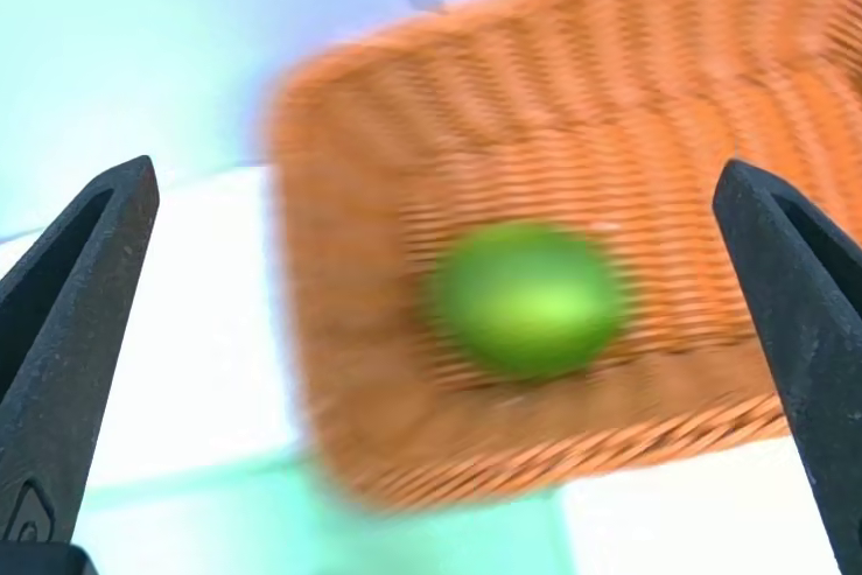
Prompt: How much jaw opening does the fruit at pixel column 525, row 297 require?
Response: 8.5 cm.

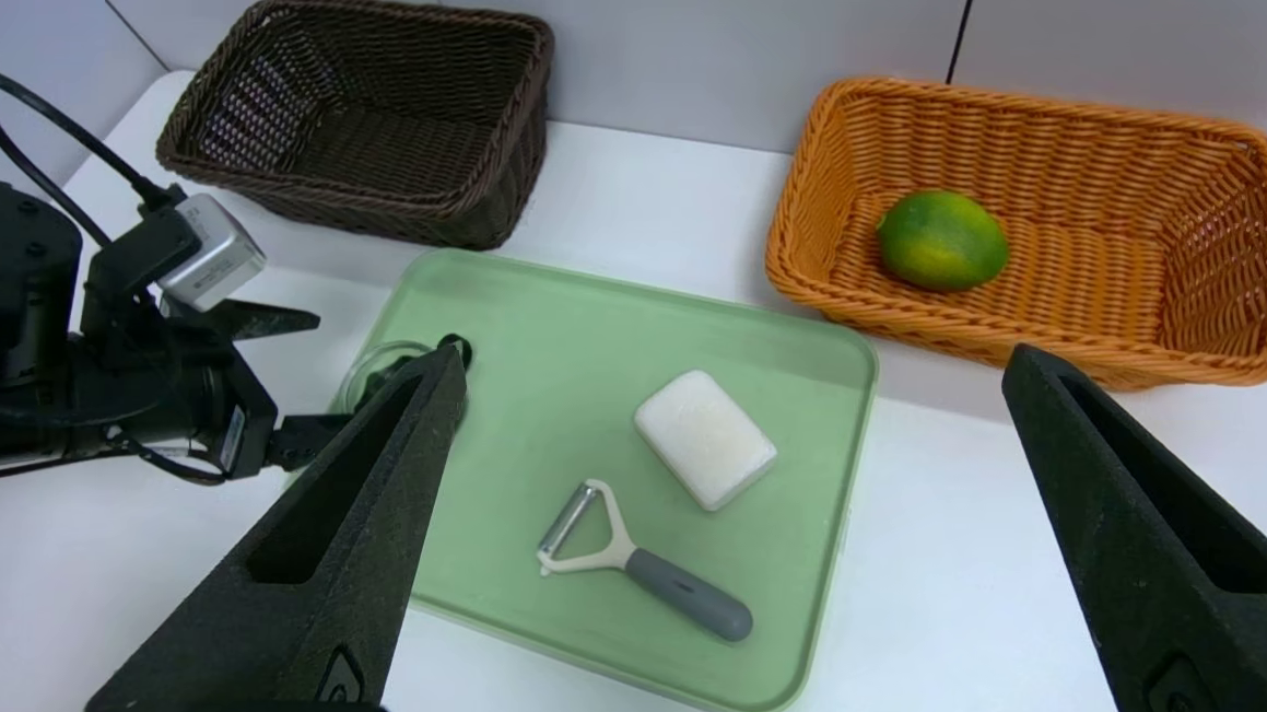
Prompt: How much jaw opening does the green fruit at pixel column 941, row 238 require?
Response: 8.1 cm.

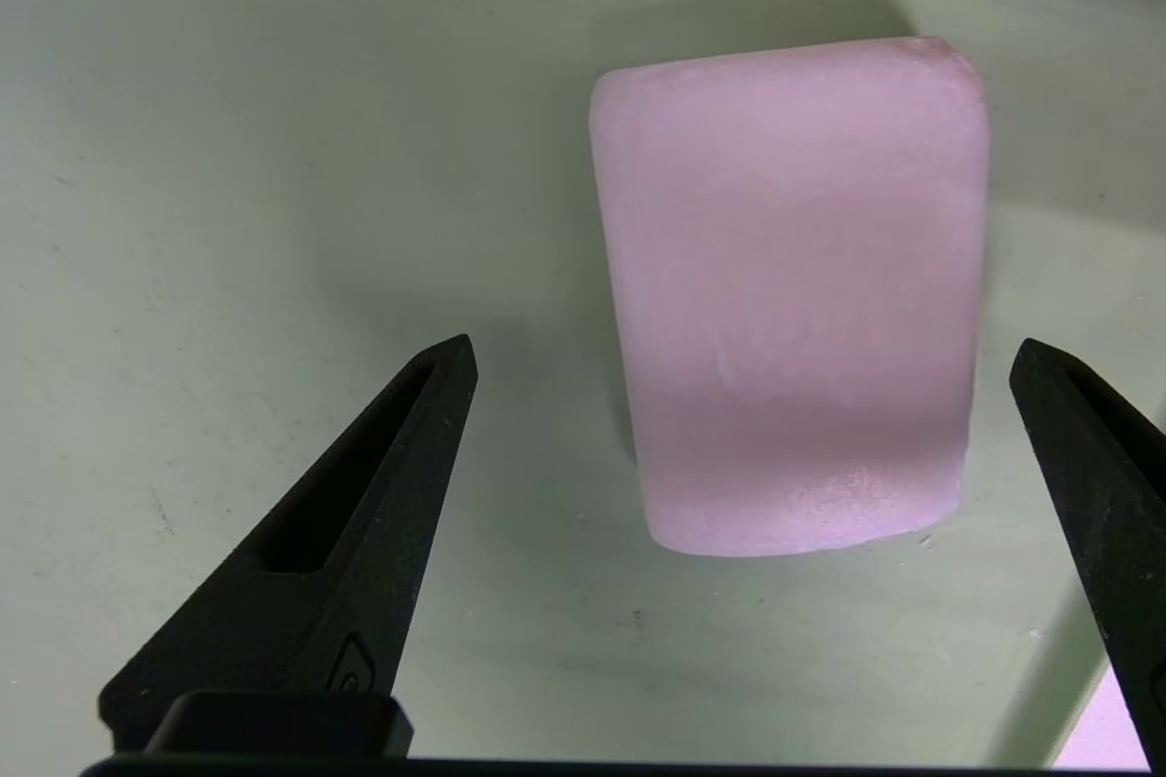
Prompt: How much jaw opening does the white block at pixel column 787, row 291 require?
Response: 5.8 cm.

